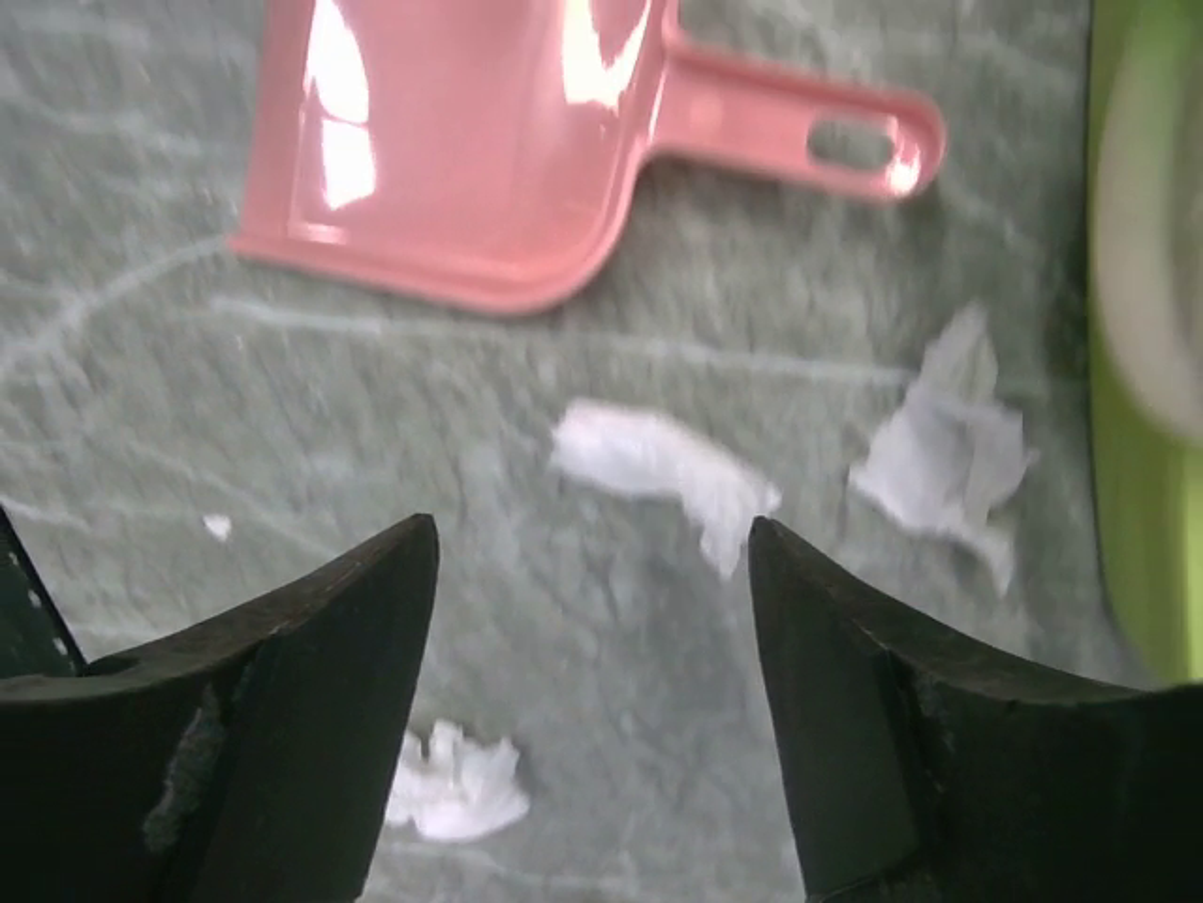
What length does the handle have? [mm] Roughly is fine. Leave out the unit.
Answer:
80
